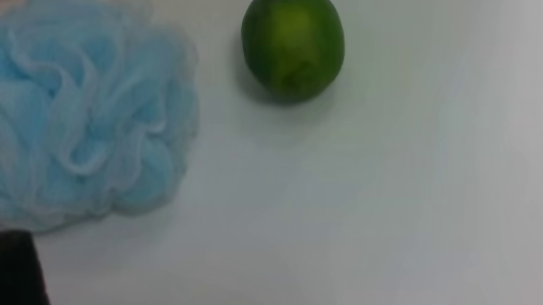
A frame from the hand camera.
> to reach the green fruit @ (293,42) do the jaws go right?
No
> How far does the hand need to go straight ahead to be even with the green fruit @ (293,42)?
Roughly 18.4 cm ahead of the tips.
